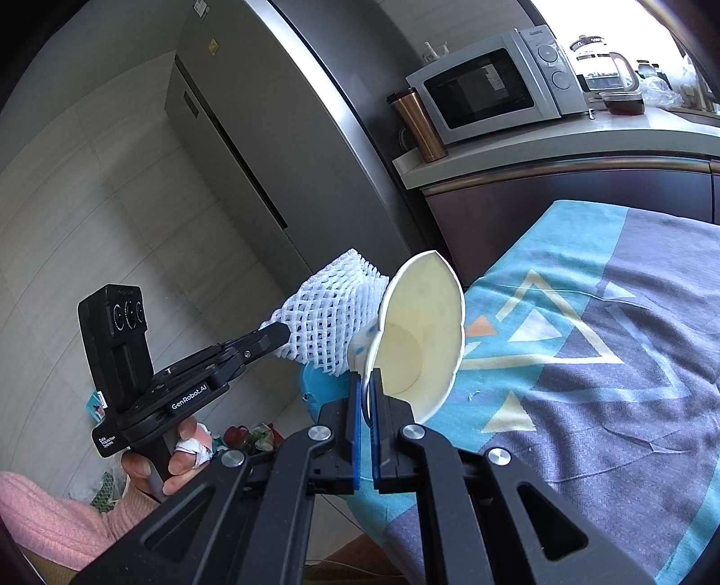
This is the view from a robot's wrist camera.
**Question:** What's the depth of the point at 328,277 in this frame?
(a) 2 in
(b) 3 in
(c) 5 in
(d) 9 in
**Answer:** d

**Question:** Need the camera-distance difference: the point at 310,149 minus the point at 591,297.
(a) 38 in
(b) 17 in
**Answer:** b

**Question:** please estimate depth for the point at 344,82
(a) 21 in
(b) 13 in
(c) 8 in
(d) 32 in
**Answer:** a

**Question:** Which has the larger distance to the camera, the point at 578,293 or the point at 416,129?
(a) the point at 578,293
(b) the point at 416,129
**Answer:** b

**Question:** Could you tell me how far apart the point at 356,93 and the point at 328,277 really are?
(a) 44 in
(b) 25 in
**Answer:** b

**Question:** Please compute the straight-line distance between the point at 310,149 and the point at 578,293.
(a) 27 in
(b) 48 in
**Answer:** a

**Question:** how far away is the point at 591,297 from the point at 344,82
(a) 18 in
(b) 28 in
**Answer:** b

